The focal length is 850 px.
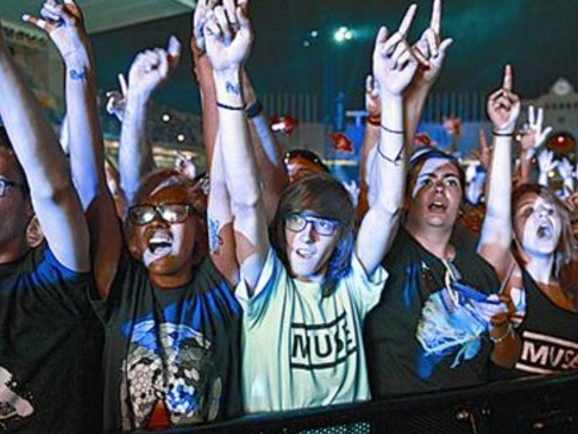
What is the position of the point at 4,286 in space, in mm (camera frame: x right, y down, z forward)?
(-525, 128, 1582)

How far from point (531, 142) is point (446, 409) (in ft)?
6.59

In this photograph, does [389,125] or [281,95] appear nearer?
[389,125]

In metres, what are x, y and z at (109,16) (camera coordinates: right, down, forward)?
(-1.59, -1.78, 7.59)

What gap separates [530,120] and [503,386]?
1915 millimetres

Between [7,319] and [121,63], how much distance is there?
5.79 m

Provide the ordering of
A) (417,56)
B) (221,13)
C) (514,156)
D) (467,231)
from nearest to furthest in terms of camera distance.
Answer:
(221,13)
(417,56)
(467,231)
(514,156)

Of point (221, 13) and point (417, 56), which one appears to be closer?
point (221, 13)

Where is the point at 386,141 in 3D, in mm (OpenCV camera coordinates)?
(224, -172, 1953)

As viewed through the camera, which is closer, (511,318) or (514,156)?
(511,318)

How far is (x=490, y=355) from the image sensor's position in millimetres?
2145

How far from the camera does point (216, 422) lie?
153 centimetres

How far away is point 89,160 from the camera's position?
1.69m

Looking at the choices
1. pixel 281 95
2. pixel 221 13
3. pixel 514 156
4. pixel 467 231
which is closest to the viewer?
pixel 221 13

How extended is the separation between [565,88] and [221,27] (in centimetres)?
1934

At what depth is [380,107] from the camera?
85.7 inches

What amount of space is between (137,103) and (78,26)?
12.9 inches

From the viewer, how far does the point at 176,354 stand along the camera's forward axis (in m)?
1.70

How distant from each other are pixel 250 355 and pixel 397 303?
41 cm

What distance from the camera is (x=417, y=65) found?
194cm

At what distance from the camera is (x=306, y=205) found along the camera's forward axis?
74.6 inches

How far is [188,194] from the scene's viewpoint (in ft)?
6.02

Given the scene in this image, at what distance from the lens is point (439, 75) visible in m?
2.18
